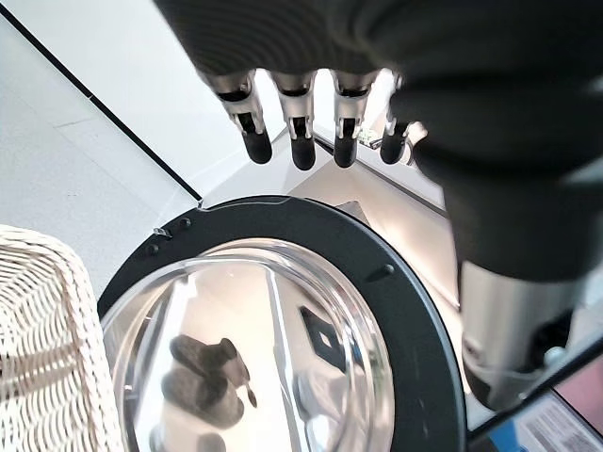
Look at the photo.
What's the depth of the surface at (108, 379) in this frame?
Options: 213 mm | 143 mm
213 mm
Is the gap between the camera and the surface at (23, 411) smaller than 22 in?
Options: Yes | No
Yes
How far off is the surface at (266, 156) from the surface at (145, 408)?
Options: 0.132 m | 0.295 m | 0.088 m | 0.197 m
0.197 m
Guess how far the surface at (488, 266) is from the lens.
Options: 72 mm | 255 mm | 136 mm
72 mm
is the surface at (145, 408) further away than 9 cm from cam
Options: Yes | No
Yes
